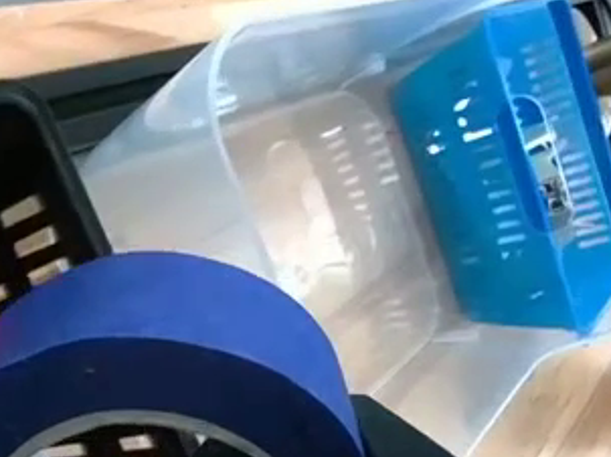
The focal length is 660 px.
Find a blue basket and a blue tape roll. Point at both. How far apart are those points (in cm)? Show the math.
Blue basket: at (494, 104), depth ≈ 27.5 cm
Blue tape roll: at (156, 338), depth ≈ 7.2 cm
Offset across the image ≈ 14.9 cm
Depth offset = 27.5 - 7.2 = 20.3 cm
Total distance = √(offset across the image² + depth offset²) = √(14.9² + 20.3²) = 25.2 cm
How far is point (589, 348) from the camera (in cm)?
45.1
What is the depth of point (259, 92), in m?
0.240
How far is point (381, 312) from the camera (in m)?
0.287
